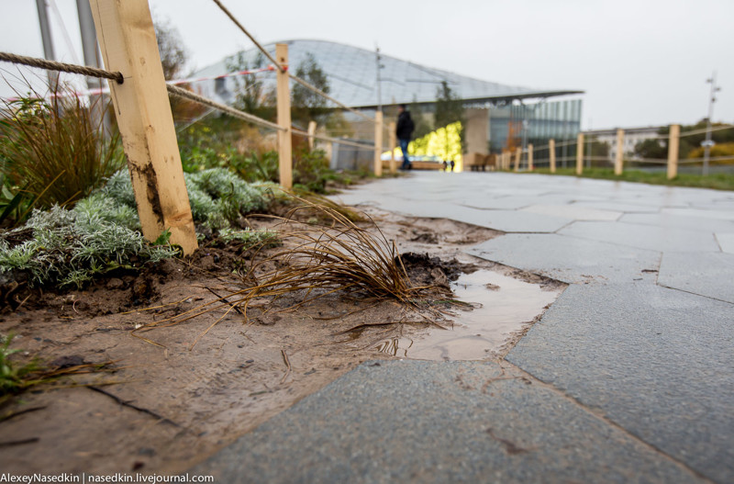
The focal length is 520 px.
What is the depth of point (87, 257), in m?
1.42
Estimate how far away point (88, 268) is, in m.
1.42
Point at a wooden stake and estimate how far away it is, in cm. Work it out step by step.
Pixel: (284, 118)
Edges: (281, 44), (286, 187)
Size in pixels = √((286 − 281)² + (187 − 44)²) = 143 px
Actual size ≈ 90.1 cm
Distance from the camera = focal length × actual size / size in pixels = 520 × 90.1 / 143 = 327.6 cm
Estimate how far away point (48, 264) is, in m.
1.37
